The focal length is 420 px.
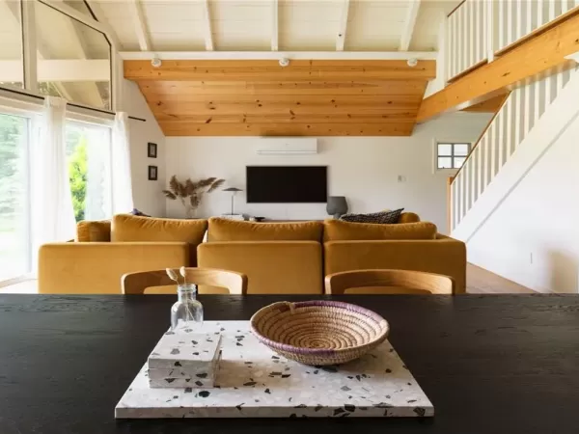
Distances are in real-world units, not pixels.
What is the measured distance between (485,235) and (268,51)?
3.98 metres

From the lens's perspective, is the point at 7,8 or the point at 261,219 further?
the point at 261,219

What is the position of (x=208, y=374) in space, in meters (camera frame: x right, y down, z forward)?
(-0.15, 0.30, 0.80)

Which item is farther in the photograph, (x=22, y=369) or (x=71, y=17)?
(x=71, y=17)

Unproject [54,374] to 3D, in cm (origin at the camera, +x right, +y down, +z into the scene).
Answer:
(-49, 33, 85)

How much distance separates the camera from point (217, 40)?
6.31m

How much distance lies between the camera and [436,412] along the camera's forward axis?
74cm

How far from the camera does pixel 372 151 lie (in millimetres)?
7817

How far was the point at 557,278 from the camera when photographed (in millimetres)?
3997

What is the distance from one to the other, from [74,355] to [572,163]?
4.12m

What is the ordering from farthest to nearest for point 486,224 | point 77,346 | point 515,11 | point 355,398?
point 486,224 → point 515,11 → point 77,346 → point 355,398

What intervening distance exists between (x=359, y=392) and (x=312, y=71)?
6.18 meters

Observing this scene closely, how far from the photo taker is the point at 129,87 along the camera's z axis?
6426 mm

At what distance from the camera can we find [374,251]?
2.96m

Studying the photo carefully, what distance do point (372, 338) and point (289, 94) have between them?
6.29 metres

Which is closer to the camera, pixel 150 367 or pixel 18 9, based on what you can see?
pixel 150 367

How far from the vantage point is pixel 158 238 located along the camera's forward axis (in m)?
3.05

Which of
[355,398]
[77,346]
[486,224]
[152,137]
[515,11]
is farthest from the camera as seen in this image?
[152,137]

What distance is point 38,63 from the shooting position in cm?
474

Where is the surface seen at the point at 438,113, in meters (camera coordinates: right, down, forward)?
(2.20, -1.54, 6.36)

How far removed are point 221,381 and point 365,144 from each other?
7329 mm

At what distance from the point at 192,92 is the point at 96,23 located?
1.66 meters

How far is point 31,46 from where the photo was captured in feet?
14.9
